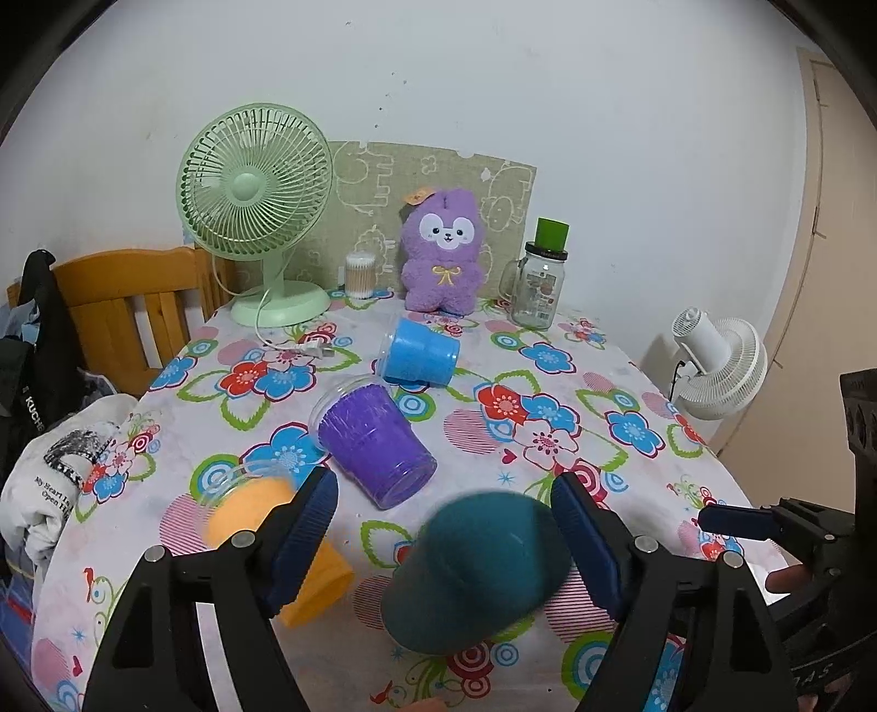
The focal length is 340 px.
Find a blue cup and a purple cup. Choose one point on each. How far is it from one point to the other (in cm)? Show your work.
Blue cup: pixel (415, 354), depth ≈ 34.3 cm
Purple cup: pixel (357, 424), depth ≈ 22.5 cm
Difference in the image plane ≈ 6.5 cm
Depth difference = 34.3 - 22.5 = 11.8 cm
Total distance = sqrt(difference in the image plane^2 + depth difference^2) = sqrt(6.5^2 + 11.8^2) = 13.5 cm
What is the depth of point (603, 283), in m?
0.69
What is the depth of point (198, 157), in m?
0.27
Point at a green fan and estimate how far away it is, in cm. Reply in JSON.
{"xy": [254, 181], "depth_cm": 30.2}
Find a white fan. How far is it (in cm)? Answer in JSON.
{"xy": [729, 354], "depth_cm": 58.9}
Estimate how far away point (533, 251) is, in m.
0.50
